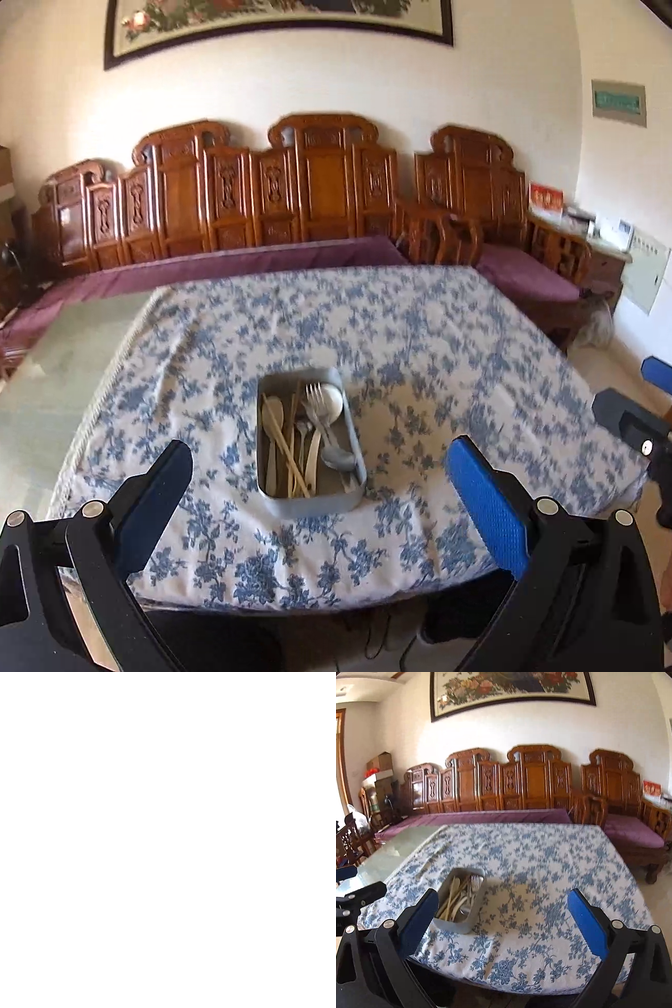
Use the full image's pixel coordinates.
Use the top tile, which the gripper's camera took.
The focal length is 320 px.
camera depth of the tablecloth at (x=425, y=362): 58 centimetres
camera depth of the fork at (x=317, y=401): 46 centimetres
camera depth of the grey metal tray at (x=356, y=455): 37 centimetres
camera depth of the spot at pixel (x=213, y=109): 118 centimetres
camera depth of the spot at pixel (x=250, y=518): 32 centimetres
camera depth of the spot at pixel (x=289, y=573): 27 centimetres
